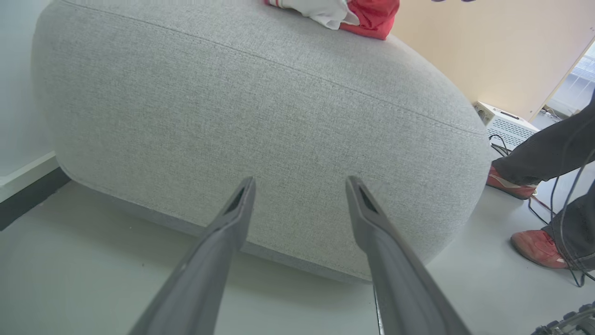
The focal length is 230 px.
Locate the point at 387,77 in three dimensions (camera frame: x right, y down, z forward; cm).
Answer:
(9.1, -10.4, 22.9)

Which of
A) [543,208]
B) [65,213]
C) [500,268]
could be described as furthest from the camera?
[543,208]

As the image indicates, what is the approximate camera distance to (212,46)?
0.21 metres

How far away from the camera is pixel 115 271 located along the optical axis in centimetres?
30.9

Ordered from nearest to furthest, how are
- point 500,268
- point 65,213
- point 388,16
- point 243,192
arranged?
1. point 243,192
2. point 388,16
3. point 65,213
4. point 500,268

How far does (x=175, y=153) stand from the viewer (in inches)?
9.13

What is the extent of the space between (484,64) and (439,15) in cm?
37.6

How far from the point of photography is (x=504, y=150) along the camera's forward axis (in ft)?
3.90

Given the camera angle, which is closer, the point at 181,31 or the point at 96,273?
the point at 181,31

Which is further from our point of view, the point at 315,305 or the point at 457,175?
the point at 315,305

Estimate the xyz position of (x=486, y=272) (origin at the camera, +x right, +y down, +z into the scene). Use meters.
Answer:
(0.441, 0.220, 0.511)

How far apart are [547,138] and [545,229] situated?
305 millimetres

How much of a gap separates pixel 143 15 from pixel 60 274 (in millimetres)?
341

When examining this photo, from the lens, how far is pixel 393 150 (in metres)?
0.21

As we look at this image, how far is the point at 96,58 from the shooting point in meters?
0.20

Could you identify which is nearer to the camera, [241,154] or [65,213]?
[241,154]

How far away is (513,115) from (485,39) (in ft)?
1.66

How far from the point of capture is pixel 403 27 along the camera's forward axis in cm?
109.1

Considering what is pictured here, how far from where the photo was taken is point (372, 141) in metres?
0.21

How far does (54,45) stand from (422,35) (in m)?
1.38

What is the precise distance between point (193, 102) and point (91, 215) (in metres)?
0.32

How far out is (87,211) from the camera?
0.37 metres

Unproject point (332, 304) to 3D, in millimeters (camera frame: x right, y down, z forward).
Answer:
(57, 207, 368)
